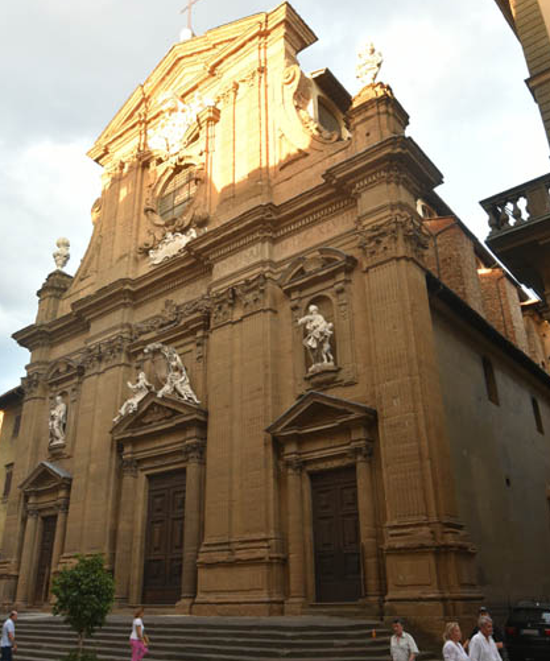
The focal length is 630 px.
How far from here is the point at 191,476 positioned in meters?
19.2

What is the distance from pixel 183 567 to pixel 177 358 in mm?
6715

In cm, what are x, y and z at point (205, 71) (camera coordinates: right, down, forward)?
(-285, -1051, 2582)

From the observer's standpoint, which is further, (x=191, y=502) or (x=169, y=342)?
(x=169, y=342)

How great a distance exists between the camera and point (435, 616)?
1289 cm

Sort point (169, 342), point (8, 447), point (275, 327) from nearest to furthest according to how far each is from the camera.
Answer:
point (275, 327) < point (169, 342) < point (8, 447)

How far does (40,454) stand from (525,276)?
68.5ft

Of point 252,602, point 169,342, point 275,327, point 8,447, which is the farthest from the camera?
point 8,447

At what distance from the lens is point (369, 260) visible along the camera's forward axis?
16.9 metres

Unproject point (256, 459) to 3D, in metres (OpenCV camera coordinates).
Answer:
(-0.51, 3.57, 17.45)

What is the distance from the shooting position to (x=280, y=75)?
22850 millimetres

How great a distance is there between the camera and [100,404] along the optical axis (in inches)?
913

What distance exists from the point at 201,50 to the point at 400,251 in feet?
50.4

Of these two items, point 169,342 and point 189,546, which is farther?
point 169,342

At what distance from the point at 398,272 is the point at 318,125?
7462 mm

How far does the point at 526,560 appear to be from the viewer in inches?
743

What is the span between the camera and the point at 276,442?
17.4m

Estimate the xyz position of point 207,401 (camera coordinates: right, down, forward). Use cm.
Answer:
(-211, 223, 1975)

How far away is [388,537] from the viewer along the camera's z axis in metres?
14.2

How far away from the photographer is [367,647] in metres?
11.9

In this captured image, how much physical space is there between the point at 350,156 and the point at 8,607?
19799 mm

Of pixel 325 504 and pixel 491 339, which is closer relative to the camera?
pixel 325 504

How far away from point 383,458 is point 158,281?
1201 centimetres
